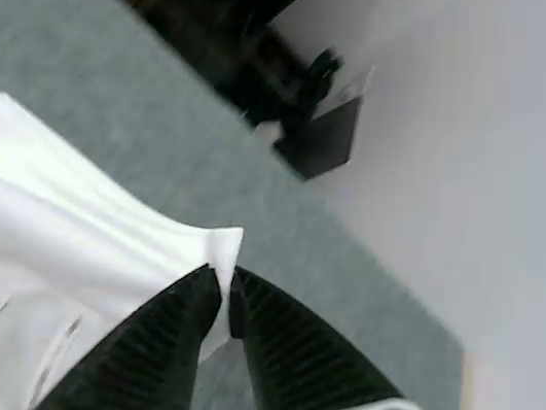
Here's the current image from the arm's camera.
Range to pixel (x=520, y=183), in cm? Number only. 72.0
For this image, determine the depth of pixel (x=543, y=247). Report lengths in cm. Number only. 62.8
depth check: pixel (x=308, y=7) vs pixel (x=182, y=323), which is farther pixel (x=308, y=7)
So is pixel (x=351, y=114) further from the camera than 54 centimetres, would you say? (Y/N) Y.
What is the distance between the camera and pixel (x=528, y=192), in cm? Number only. 70.1
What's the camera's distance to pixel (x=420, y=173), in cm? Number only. 89.5
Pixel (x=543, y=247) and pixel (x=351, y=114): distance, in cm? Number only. 62.4
